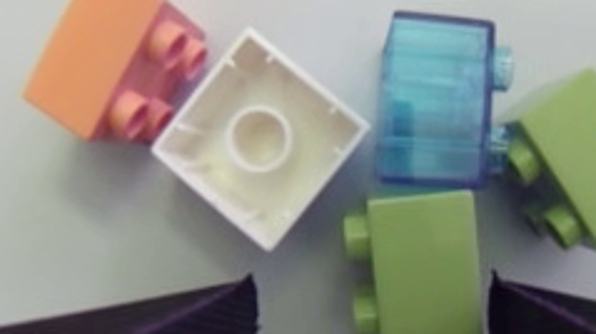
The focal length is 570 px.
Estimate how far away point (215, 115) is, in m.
0.110
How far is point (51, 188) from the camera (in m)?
0.128
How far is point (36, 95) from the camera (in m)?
0.098
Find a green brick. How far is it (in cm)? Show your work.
Pixel: (420, 272)
Endpoints: (364, 284), (476, 272)
Span in the image = sqrt((476 - 364)^2 + (284 - 272)^2) = 113 px
True span: about 2.0 cm
Distance from the camera = focal length * true span / span in the image = 570 * 2.0 / 113 = 10.1 cm
